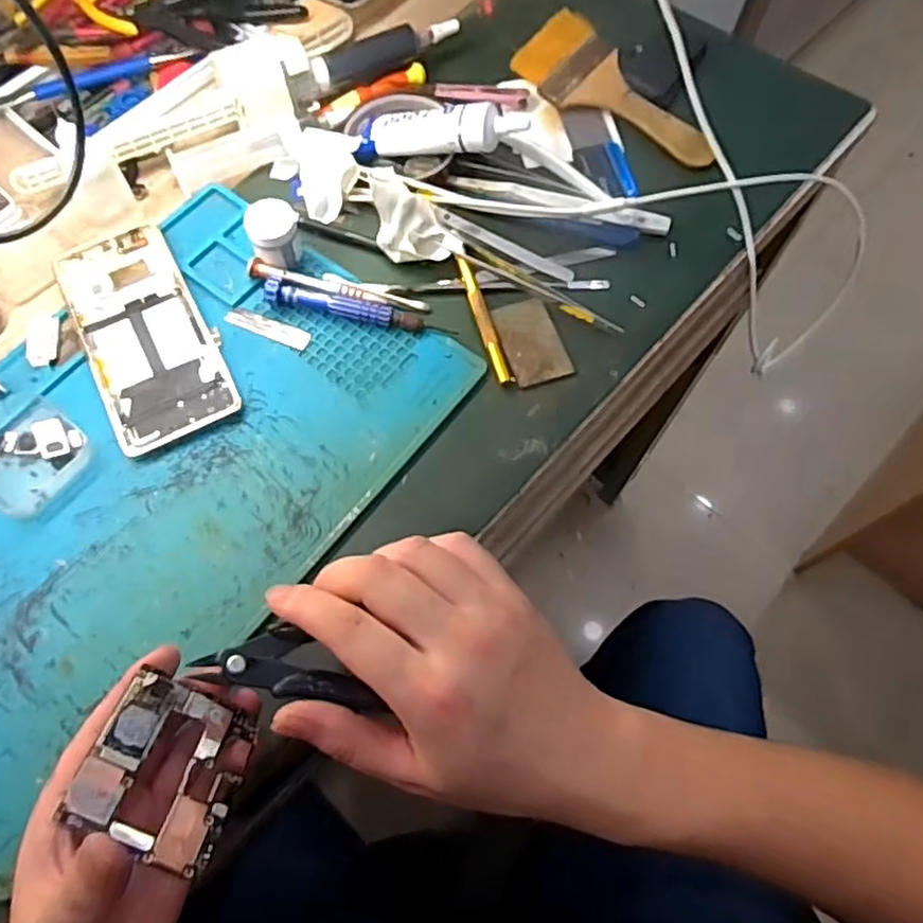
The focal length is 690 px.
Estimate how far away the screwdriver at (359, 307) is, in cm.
44.1
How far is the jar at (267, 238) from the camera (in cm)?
44.7
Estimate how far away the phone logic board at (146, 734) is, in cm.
27.4
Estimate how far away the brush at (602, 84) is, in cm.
50.8
